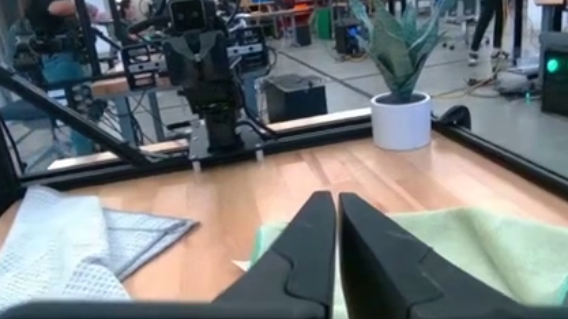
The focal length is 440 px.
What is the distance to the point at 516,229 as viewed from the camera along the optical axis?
40.9 cm

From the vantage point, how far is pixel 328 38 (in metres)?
5.113

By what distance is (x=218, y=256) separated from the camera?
0.481 metres

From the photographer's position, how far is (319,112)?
2281mm

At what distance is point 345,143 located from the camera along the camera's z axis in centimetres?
76.4

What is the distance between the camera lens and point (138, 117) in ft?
6.560

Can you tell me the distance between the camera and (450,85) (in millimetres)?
3955

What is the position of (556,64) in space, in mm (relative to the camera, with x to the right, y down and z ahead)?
(1867, -648, 2979)

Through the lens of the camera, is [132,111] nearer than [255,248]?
No

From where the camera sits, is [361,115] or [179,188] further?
[361,115]

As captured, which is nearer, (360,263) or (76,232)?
(360,263)

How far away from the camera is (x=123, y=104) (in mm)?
1746

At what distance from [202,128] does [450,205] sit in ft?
1.536

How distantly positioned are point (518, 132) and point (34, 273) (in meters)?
3.027

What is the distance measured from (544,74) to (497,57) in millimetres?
1026

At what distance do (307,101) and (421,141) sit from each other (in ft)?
5.146

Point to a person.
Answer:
[44, 3]

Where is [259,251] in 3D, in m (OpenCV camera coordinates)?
(-0.025, 0.094, 0.457)
